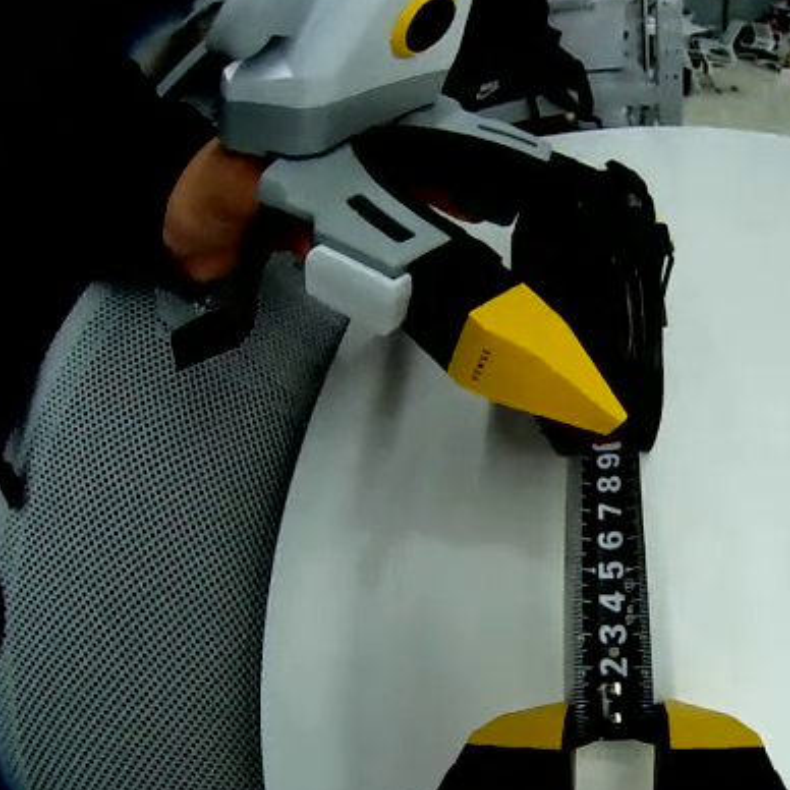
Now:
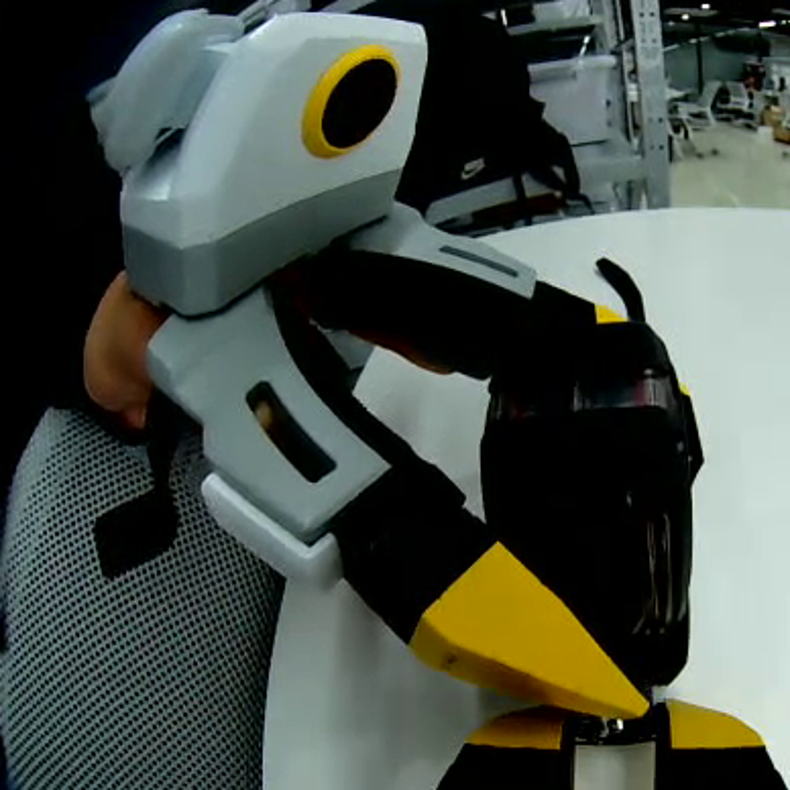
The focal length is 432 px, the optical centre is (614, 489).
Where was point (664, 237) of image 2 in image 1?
[673, 152]
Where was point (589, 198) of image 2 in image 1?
[602, 120]
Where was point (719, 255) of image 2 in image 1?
[720, 166]
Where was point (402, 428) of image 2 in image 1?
hidden
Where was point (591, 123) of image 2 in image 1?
[608, 51]
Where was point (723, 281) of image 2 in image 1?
[722, 186]
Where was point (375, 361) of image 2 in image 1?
hidden
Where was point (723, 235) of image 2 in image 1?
[726, 151]
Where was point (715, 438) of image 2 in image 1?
[703, 295]
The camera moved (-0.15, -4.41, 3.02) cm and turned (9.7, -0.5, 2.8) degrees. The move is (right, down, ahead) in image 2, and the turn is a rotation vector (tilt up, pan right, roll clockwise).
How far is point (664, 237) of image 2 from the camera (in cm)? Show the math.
Same point in image 1: (673, 152)
Lens distortion: too large to triangulate
Estimated depth ≈ 31.4 cm
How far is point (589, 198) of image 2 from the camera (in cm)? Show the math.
Same point in image 1: (602, 120)
Lens distortion: too large to triangulate
Estimated depth ≈ 84.3 cm
